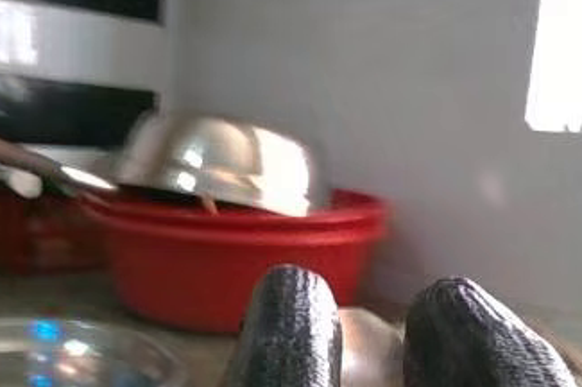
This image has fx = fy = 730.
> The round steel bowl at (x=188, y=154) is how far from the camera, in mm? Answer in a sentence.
The estimated depth of the round steel bowl at (x=188, y=154) from the camera is 607 mm.
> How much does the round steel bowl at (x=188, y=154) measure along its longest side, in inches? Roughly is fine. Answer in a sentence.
In the real world, the longest dimension of the round steel bowl at (x=188, y=154) is about 7 in.
